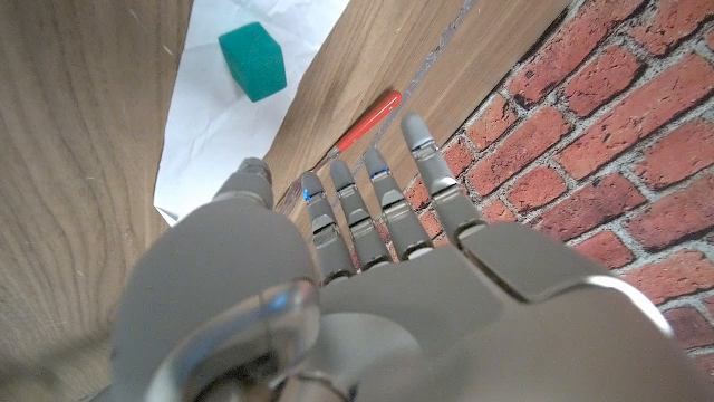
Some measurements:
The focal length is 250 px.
depth to the fork @ (x=366, y=118): 10.8 in
depth order the spot at (x=416, y=170) vs the spot at (x=550, y=130) - farther: the spot at (x=416, y=170)
distance camera to the spot at (x=165, y=130): 6.4 in
farther from viewpoint the spot at (x=89, y=230) vs the spot at (x=509, y=164): the spot at (x=509, y=164)
camera-to-spot at (x=539, y=165) distance: 17.6 in
distance camera to the spot at (x=423, y=46): 10.0 in
